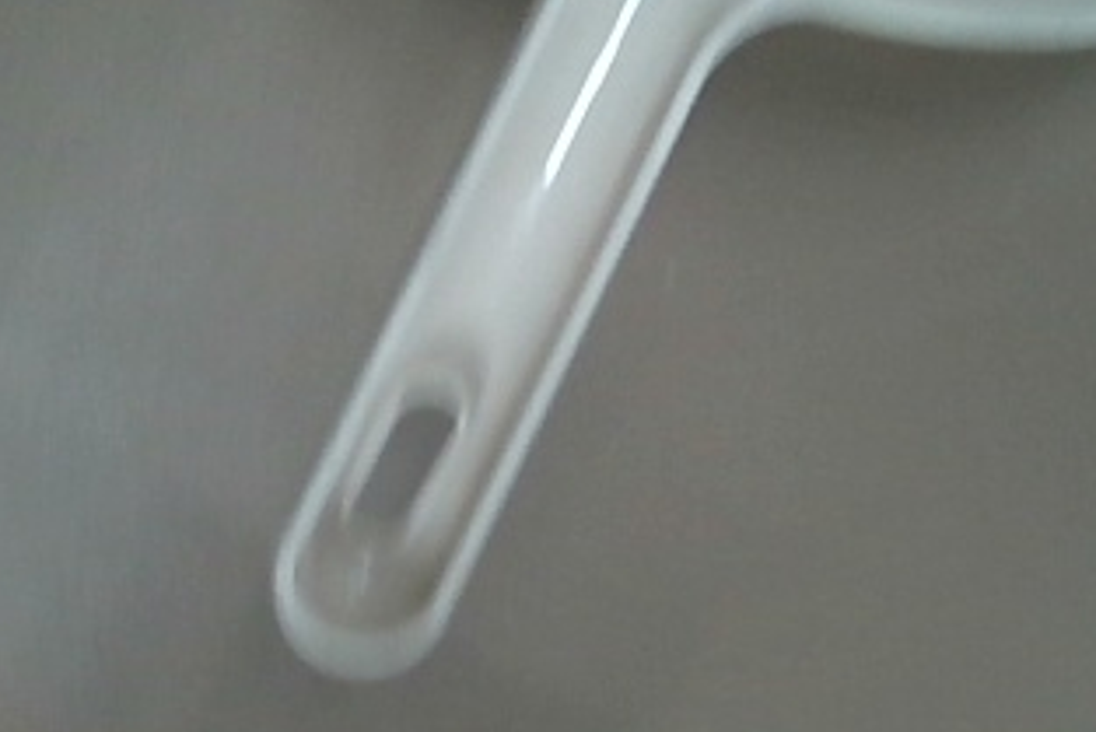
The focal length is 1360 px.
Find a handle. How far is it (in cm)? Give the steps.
Pixel: (628, 33)
Edges: (418, 266), (574, 337)
Apparent size = sqrt((574 - 418)**2 + (337 - 266)**2) = 171 px
Actual size ~ 3.0 cm
Distance = focal length * actual size / apparent size = 1360 * 3.0 / 171 = 23.9 cm
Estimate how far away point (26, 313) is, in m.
0.31
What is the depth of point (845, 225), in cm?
29.3
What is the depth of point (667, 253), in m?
0.30
